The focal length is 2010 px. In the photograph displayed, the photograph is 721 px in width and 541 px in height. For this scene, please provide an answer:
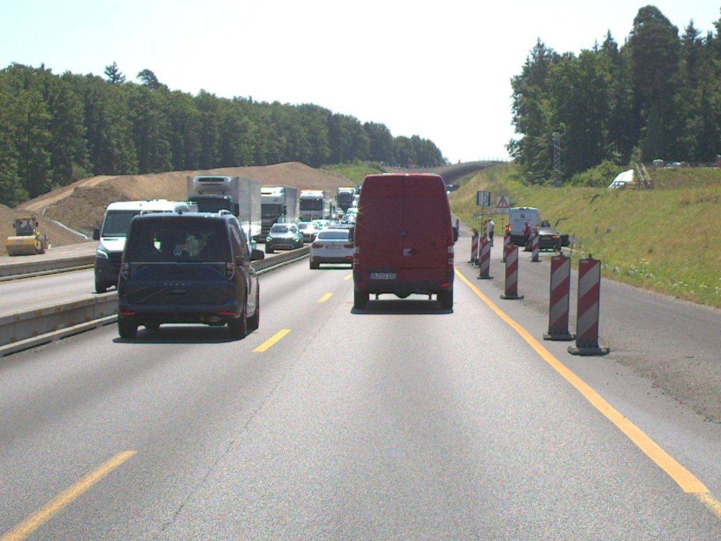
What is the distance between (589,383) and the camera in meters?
20.4

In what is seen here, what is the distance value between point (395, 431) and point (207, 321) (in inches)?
487

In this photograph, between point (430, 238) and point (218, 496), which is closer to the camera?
point (218, 496)

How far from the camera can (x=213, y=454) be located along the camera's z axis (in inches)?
554

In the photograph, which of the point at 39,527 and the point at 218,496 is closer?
the point at 39,527

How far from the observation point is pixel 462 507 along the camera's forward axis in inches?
442

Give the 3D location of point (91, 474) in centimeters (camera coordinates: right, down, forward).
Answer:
(-173, 130, 1299)

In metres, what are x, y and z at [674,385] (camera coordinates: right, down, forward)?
(3.22, 1.17, 20.59)

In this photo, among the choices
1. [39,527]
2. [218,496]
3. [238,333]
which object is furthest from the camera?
[238,333]

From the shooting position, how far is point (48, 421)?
1642cm

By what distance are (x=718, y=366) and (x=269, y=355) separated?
18.3 ft

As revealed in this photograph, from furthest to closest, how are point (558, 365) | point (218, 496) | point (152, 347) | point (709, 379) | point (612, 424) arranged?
point (152, 347) → point (558, 365) → point (709, 379) → point (612, 424) → point (218, 496)

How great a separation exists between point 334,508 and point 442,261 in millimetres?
26583

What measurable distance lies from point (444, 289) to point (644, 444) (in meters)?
23.0

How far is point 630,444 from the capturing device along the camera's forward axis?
14.7 meters

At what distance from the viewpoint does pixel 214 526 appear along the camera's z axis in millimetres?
10632

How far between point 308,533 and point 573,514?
163 centimetres

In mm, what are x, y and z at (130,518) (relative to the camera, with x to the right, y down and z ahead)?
(-1251, 1346, 11011)

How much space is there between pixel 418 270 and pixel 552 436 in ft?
73.7

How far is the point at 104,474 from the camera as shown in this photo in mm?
12844

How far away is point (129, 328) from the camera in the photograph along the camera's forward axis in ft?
92.0

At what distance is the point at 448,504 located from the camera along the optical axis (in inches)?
458

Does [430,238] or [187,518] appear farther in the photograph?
[430,238]
